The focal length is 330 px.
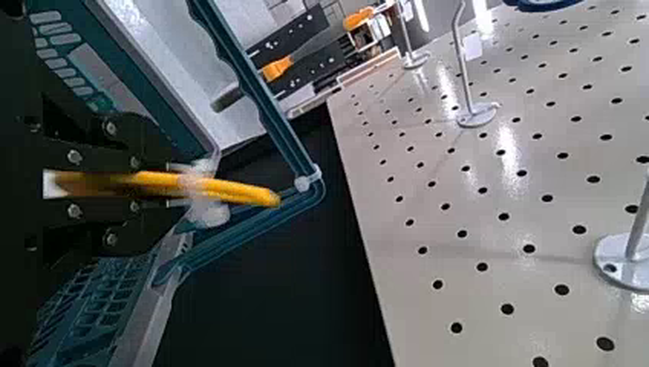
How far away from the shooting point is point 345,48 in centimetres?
44.0

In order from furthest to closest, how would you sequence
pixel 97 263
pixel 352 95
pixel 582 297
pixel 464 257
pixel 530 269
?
pixel 352 95, pixel 97 263, pixel 464 257, pixel 530 269, pixel 582 297

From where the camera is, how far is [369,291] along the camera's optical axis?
0.248 m

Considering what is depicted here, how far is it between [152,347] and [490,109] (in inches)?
12.29

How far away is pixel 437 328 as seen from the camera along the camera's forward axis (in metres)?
0.189

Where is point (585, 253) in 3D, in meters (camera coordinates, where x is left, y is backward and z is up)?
(-0.142, -0.179, -0.037)

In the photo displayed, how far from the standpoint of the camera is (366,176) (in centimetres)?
31.9

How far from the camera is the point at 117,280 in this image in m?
0.236

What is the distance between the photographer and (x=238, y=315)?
0.960ft

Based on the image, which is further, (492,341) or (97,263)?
(97,263)

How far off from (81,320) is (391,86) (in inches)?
15.39

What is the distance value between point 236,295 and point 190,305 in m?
0.057

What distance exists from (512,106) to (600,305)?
0.187 metres

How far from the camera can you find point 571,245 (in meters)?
0.186

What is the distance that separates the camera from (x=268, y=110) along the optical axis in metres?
0.176

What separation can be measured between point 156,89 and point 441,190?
0.883 feet

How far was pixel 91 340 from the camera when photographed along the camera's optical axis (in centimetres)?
19.3

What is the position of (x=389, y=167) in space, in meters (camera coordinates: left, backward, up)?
(-0.060, -0.312, 0.017)

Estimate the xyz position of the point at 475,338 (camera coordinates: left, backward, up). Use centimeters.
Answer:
(-8.0, -17.5, -8.2)

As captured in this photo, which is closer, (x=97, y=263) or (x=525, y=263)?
(x=525, y=263)

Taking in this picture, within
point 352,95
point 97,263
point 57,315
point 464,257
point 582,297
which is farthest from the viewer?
point 352,95

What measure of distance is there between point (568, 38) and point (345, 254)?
30.4 cm

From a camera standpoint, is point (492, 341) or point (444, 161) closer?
point (492, 341)
